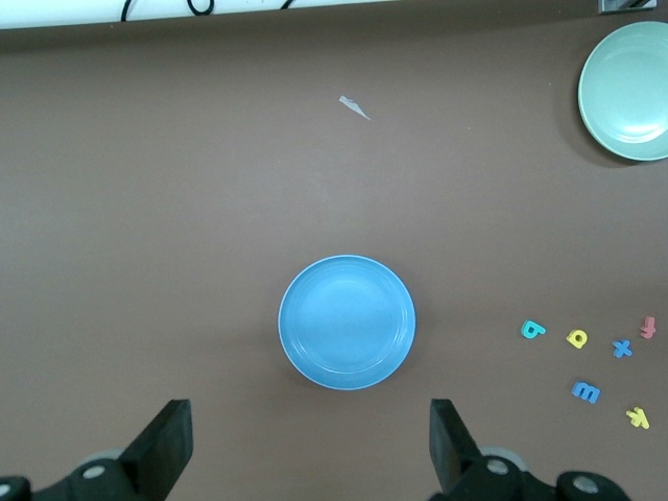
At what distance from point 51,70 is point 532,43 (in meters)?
0.714

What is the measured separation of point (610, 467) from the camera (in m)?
0.621

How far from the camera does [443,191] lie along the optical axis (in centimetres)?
60.4

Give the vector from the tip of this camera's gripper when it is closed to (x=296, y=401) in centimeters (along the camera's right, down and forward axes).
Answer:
(-5.1, 15.9, 44.7)

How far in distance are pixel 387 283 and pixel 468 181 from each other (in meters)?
0.195

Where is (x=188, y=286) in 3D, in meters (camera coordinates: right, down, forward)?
(-0.223, 0.047, 0.604)

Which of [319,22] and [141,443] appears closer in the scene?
[141,443]

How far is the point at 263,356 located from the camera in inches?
23.94

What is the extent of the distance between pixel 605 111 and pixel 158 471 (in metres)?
0.718

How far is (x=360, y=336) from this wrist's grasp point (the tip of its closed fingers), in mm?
445

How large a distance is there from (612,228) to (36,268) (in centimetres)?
87.1

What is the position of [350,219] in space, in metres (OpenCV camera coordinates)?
(0.019, -0.053, 0.604)

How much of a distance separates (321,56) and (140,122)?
28.6 cm

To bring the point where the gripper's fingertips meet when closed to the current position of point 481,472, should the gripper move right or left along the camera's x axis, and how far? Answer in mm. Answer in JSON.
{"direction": "right", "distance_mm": 47}

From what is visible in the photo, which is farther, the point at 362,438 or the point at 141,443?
the point at 362,438

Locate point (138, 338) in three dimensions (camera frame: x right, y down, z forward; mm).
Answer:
(-299, 126, 605)

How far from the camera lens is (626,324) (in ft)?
2.013

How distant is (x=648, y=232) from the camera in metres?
0.610

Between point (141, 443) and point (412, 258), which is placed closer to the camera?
point (141, 443)

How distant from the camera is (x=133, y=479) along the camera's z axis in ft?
0.361

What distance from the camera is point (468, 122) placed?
60.1cm

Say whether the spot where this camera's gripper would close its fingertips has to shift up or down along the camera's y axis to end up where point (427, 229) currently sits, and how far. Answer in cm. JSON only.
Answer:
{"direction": "up", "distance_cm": 10.1}

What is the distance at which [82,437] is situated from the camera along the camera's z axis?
60.9cm

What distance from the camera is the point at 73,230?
599mm

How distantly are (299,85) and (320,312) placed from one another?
338mm
